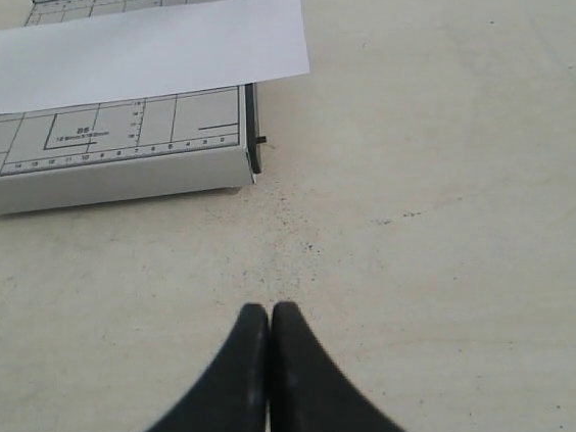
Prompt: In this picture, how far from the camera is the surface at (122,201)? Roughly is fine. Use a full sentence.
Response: From the look of it, the surface at (122,201) is 12 inches from the camera.

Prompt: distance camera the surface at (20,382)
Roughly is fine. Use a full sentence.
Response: Relative to the camera, the surface at (20,382) sits at a depth of 10 inches.

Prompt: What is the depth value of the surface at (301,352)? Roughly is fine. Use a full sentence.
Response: The surface at (301,352) sits 4 inches from the camera.

